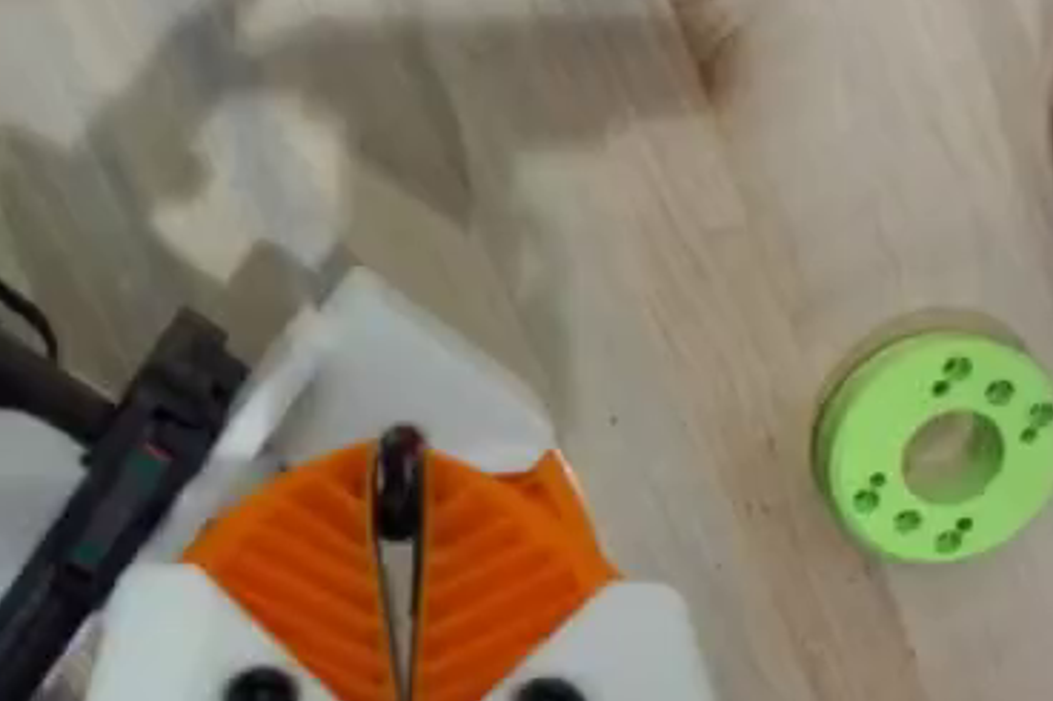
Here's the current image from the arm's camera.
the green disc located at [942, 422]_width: 9 cm
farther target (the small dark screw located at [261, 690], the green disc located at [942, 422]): the green disc
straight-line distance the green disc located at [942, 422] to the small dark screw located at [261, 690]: 35 cm
